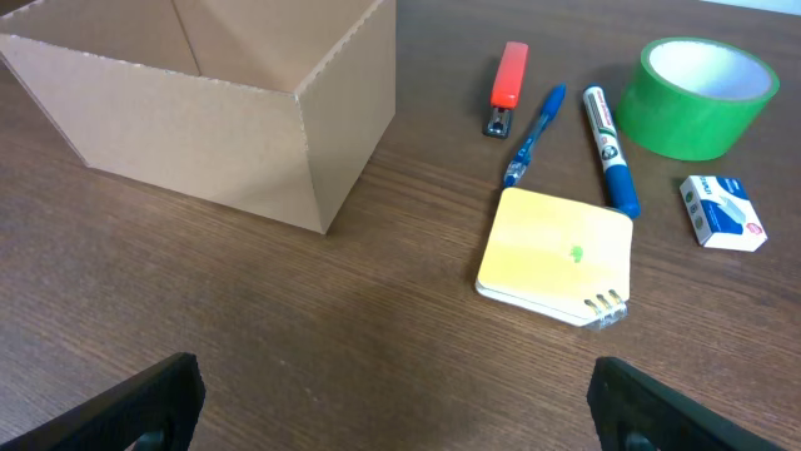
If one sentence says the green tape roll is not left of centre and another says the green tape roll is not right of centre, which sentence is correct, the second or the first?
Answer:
the first
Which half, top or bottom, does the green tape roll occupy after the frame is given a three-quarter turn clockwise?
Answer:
top
